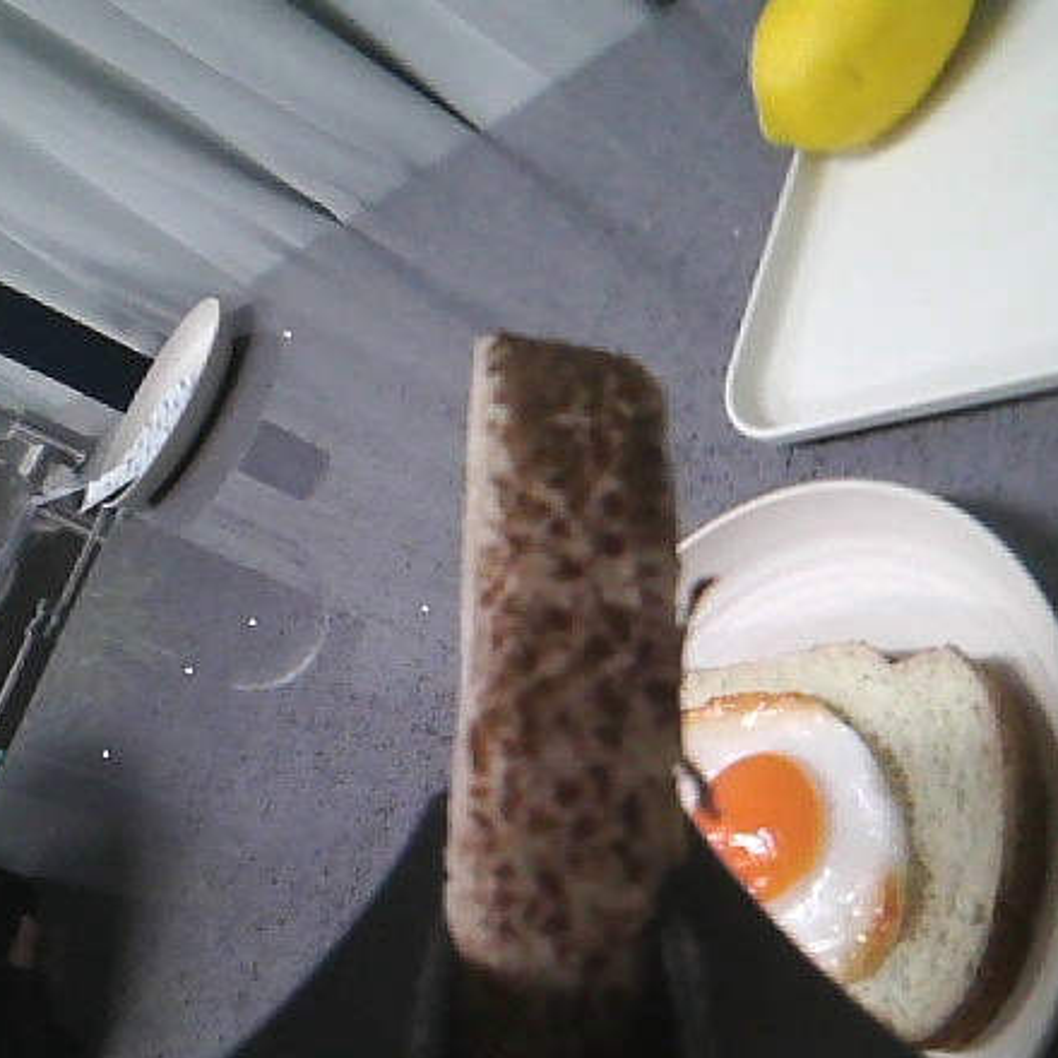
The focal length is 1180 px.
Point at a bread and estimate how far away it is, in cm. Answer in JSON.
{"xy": [948, 734], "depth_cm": 26.9}
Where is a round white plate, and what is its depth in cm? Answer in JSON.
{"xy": [874, 563], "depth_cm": 32.5}
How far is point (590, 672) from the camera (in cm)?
8.6
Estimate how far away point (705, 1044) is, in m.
0.070
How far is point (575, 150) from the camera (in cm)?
65.8
